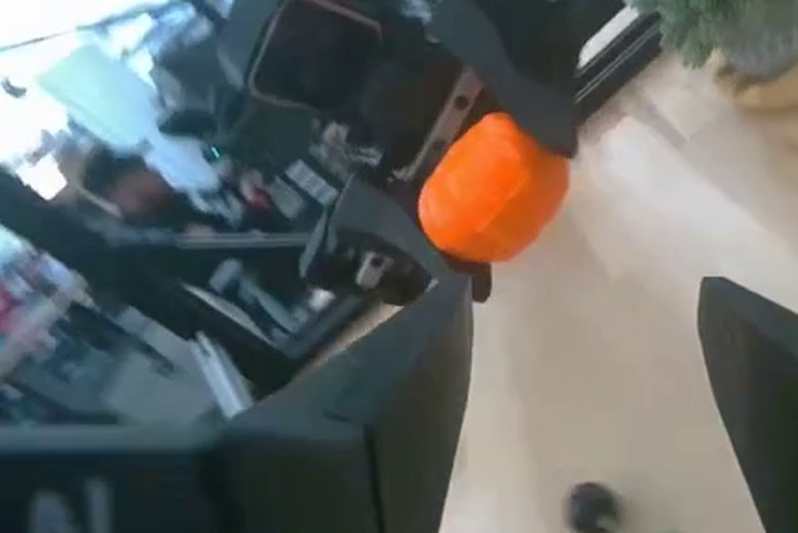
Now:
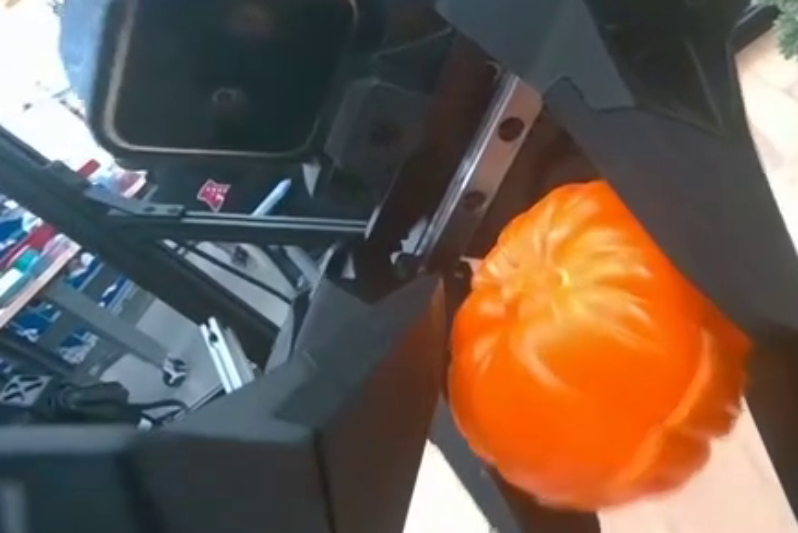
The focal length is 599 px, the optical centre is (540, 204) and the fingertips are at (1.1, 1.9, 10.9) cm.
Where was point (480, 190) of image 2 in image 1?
[443, 139]
